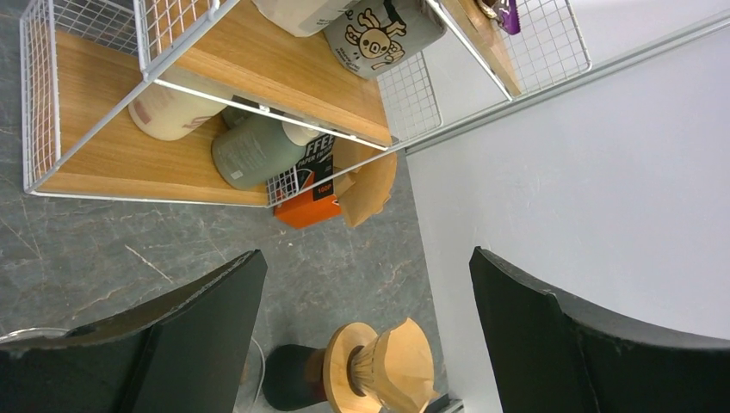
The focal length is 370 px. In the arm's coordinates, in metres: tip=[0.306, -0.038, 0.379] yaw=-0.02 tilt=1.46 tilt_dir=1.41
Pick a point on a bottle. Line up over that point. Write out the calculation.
Bottle: pixel (259, 148)
Where the gripper would land: (56, 347)
Gap right in the picture ≈ 0.105 m
Gap up in the picture ≈ 0.248 m
Picture right, in the arm's axes = (cos(yaw), sin(yaw)) = (cos(-0.02), sin(-0.02)) = (1.000, -0.020)
Picture up, in the arm's axes = (-sin(yaw), cos(yaw)) = (0.020, 1.000)
Move = gap right × picture right + gap up × picture up = 0.105 × (1.000, -0.020) + 0.248 × (0.020, 1.000) = (0.110, 0.246) m
Target = tip + move = (0.306, -0.038) + (0.110, 0.246) = (0.416, 0.208) m
Length of the move = √(0.110² + 0.246²) = 0.269 m
Lined up to begin with (within 0.02 m)? 0.269 ≥ 0.02, so no
